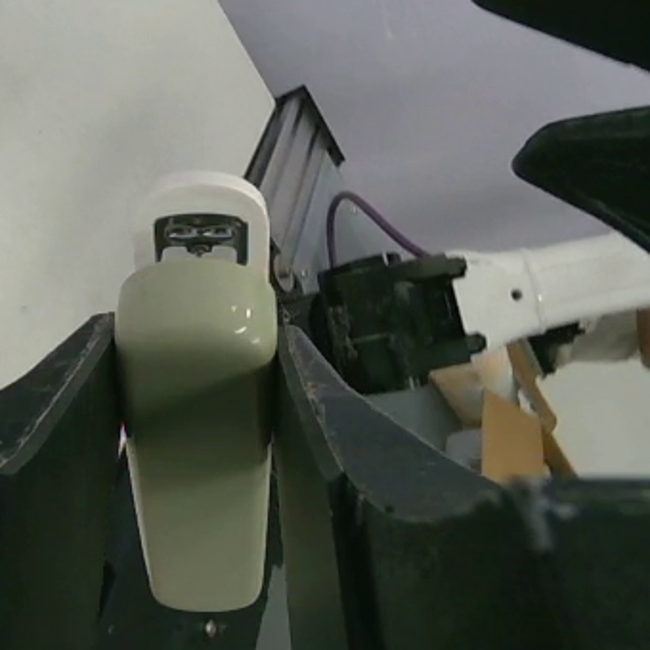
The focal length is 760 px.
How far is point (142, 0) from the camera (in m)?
0.532
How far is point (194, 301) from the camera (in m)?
0.126
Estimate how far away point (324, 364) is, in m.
0.118
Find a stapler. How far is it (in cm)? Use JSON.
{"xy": [197, 417], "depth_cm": 13.4}
